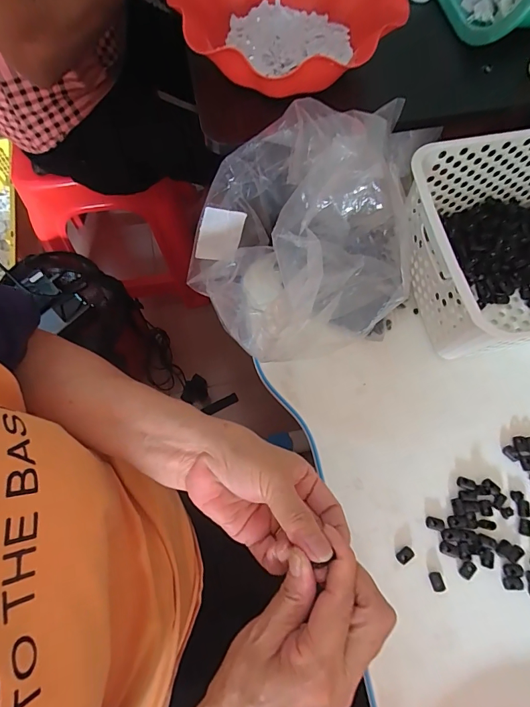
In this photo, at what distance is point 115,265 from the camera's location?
1.285 m

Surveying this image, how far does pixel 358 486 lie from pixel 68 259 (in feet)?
2.437

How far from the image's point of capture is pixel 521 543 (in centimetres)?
39.0

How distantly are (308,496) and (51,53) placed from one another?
1.994ft

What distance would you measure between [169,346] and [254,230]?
659 millimetres

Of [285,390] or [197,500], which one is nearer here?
[197,500]

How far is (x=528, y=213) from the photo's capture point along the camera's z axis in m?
0.496

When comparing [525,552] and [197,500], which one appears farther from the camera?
[525,552]

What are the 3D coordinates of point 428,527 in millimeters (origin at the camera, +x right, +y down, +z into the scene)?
(153, 164, 389)

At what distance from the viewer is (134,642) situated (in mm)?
313

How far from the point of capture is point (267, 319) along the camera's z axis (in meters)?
0.383

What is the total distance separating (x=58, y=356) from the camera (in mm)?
331

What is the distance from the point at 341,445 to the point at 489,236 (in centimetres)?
30.6

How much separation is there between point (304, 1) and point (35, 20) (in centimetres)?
32.8

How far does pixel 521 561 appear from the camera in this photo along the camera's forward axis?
384 mm

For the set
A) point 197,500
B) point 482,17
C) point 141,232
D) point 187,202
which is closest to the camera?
point 197,500

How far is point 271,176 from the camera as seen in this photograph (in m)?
0.423

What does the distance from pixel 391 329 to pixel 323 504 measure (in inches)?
9.29

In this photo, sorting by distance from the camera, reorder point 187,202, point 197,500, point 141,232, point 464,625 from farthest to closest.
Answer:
point 141,232, point 187,202, point 464,625, point 197,500

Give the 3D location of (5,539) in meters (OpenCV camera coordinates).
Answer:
(-0.136, 0.097, 0.205)

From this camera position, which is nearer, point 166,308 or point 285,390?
point 285,390

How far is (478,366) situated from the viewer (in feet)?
1.494

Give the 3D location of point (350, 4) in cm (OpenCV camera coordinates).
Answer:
(10.2, -42.0, 47.7)
